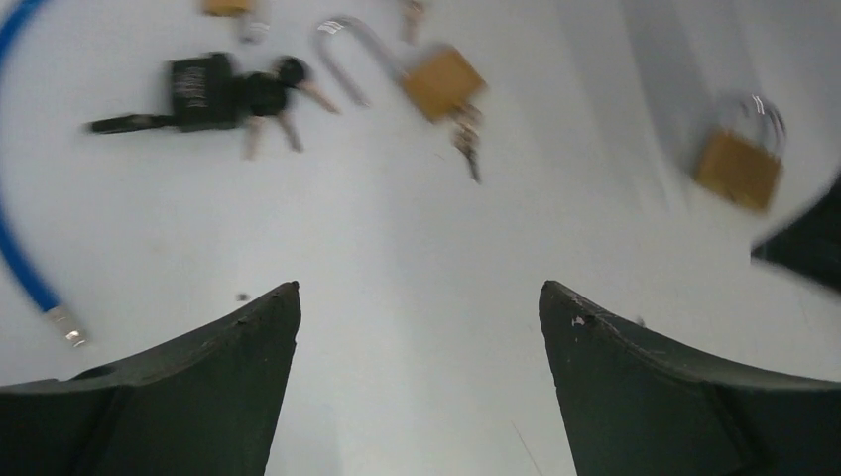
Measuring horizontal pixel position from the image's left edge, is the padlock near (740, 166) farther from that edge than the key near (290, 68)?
Yes.
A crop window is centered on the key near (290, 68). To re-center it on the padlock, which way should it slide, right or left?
Right.
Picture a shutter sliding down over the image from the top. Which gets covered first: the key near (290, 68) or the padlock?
The key.
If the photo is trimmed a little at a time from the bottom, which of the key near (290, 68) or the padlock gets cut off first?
The padlock.
